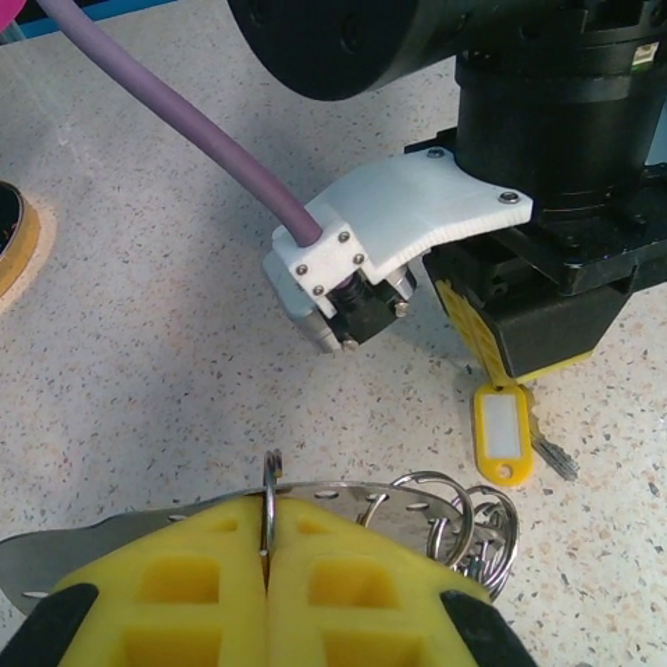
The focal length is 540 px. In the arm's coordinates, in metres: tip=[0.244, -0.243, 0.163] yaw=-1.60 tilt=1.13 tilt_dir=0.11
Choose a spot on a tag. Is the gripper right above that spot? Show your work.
Tag: at (502, 435)
Where the gripper would land: (384, 643)
Error right in the image ≈ 0.061 m
Error up in the image ≈ 0.077 m
Image right, in the arm's axes = (cos(yaw), sin(yaw)) = (cos(-1.60), sin(-1.60)) = (-0.029, -1.000)
Image up, in the arm's axes = (-sin(yaw), cos(yaw)) = (1.000, -0.029)
Move = error right * image right + error up * image up = 0.061 * (-0.029, -1.000) + 0.077 * (1.000, -0.029) = (0.075, -0.063) m
Target = tip + move = (0.244, -0.243) + (0.075, -0.063) = (0.319, -0.306) m
Distance to move = sqrt(0.075^2 + (-0.063)^2) = 0.098 m
Lined up (within 0.02 m)? 0.098 >= 0.02, so no
